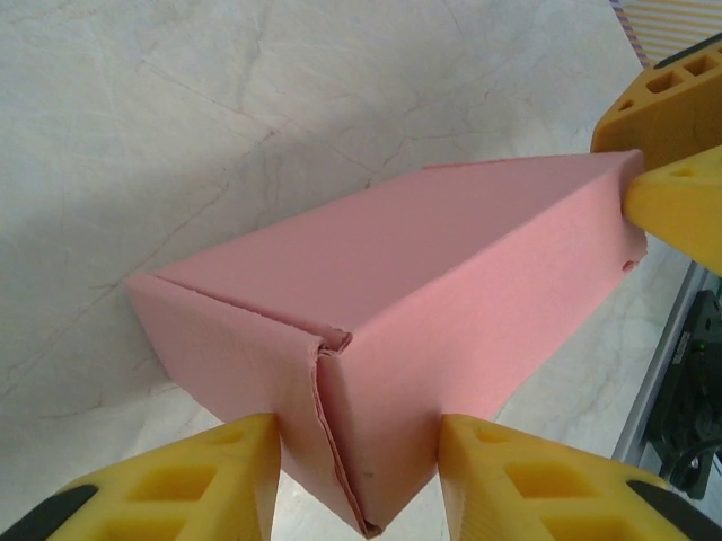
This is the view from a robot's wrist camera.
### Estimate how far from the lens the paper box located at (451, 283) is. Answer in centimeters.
9.0 centimeters.

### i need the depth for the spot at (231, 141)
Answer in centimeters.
19.0 centimeters.

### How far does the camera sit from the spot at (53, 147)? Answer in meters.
0.152 meters.

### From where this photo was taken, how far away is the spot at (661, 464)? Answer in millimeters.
326 millimeters.

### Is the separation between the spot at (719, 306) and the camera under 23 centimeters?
No.

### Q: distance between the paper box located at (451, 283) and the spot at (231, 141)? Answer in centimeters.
13.7 centimeters.

